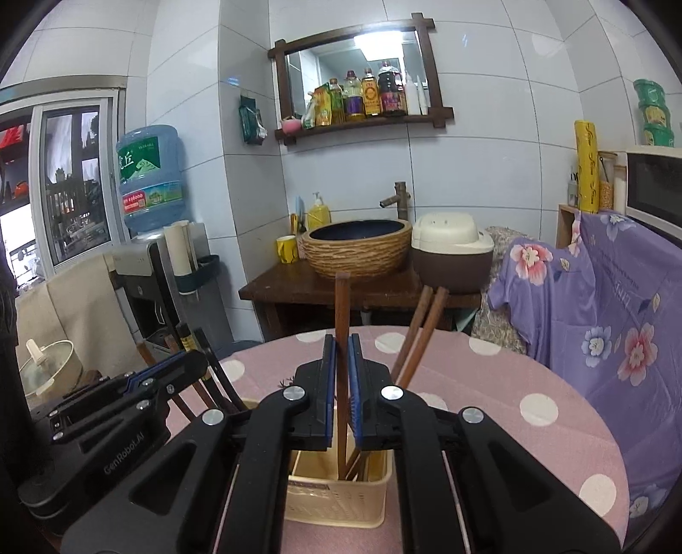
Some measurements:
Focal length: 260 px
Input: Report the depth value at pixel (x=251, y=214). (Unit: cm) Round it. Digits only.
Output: 96
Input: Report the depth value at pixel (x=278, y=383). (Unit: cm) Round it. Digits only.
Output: 44
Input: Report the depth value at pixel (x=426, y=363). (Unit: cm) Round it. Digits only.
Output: 44
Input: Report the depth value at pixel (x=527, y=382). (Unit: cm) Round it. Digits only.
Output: 33
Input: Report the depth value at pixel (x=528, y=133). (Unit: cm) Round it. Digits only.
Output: 77
